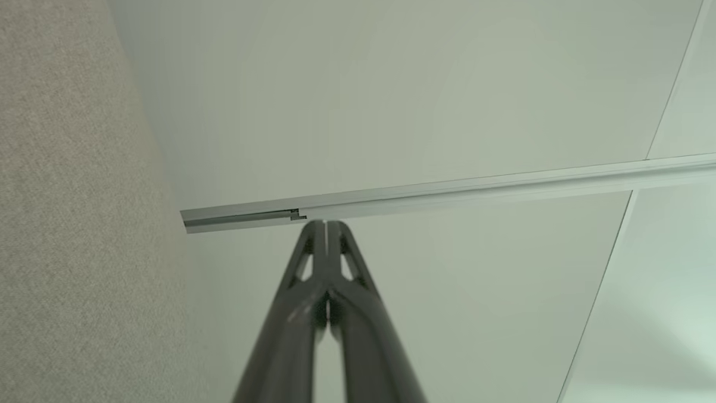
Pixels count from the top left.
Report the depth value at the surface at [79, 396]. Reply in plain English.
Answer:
In this image, the depth of the surface at [79, 396] is roughly 211 mm.
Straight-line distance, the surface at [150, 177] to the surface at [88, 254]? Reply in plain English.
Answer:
Taking depth into account, the surface at [150, 177] and the surface at [88, 254] are 124 mm apart.
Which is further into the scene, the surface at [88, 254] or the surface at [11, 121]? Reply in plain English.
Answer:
As for the surface at [88, 254] and the surface at [11, 121], the farther away is the surface at [88, 254].
